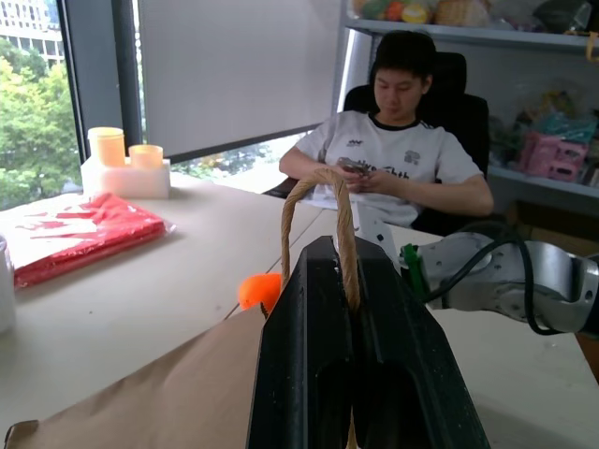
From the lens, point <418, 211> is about 1.084 m away.
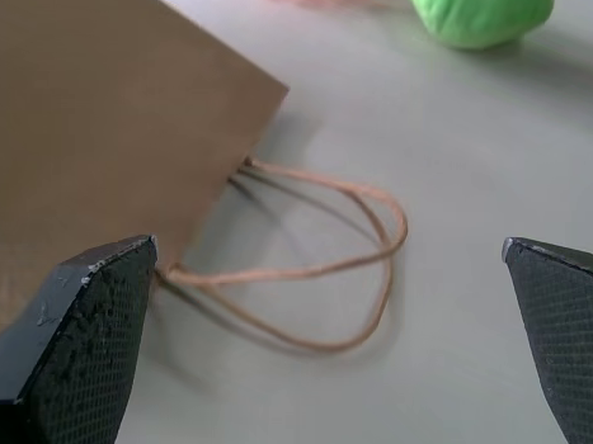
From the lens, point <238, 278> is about 0.219 m away.
